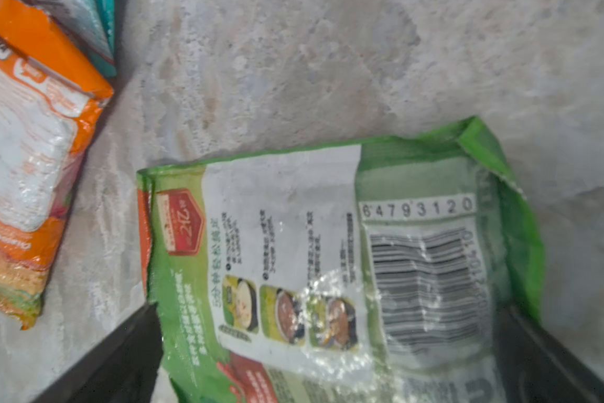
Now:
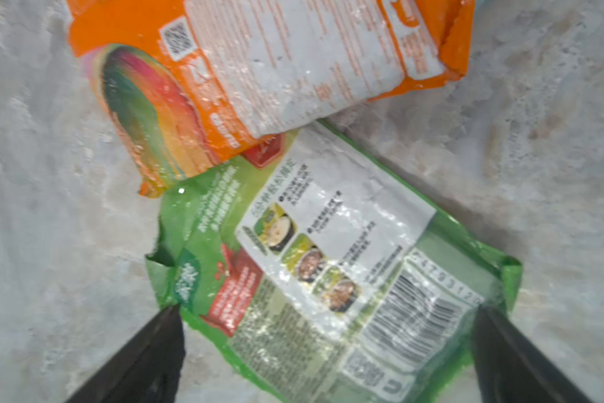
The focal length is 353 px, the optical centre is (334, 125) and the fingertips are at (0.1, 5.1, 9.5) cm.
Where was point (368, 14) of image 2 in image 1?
[19, 91]
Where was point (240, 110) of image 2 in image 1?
[2, 217]
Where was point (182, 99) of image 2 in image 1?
out of view
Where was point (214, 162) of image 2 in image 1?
[36, 269]
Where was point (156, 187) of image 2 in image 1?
[22, 317]
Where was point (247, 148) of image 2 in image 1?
[40, 246]
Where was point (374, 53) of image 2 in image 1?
[37, 116]
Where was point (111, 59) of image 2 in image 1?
out of view
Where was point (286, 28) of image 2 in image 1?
out of view
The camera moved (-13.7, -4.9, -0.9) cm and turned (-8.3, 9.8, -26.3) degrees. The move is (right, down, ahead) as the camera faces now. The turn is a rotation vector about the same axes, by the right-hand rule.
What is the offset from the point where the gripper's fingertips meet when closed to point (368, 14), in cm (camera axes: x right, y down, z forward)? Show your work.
Same point in image 1: (19, 91)
Lens distortion: small
With the camera's turn undone = (19, 91) rotated by (8.3, -9.8, 26.3) degrees = (-57, -162)
Parallax in x = -57 - 368 = -425 px
Pixels from centre = -57 - 334 = -391 px
Depth = (focal length * move right - pixels from centre * move ahead) / parallax = (353 * (-13.7) - (-391) * (-0.9)) / (-425) = (-4836.1 - 351.9) / (-425) = -5188 / (-425) = 12.2 cm
Right of the camera ≈ 1.2 cm
Down from the camera ≈ -3.6 cm
From the fingertips = (right, down, depth) - fingertips = (1.2, -3.6, 12.2) - (0.1, 5.1, 9.5) = (1.1, -8.7, 2.7) cm
Is that point where the fingertips would close? no
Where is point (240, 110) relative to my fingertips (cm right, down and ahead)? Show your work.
Same point in image 1: (2, 217)
Lens distortion: small
With the camera's turn undone = (2, 217) rotated by (8.3, -9.8, 26.3) degrees = (-132, -25)
Parallax in x = -132 - 240 = -372 px
Pixels from centre = -132 - 334 = -466 px
Depth = (focal length * move right - pixels from centre * move ahead) / parallax = (353 * (-13.7) - (-466) * (-0.9)) / (-372) = (-4836.1 - 419.4) / (-372) = -5255.5 / (-372) = 14.1 cm
Right of the camera = (x - centre x) * depth / focal length = (240 - 334) * 14.1 / 353 = -3.8 cm
Down from the camera = (y - centre y) * depth / focal length = (110 - 125) * 14.1 / 353 = -0.6 cm
From the fingertips = (right, down, depth) - fingertips = (-3.8, -0.6, 14.1) - (0.1, 5.1, 9.5) = (-3.9, -5.7, 4.6) cm
Is that point where the fingertips would close? no
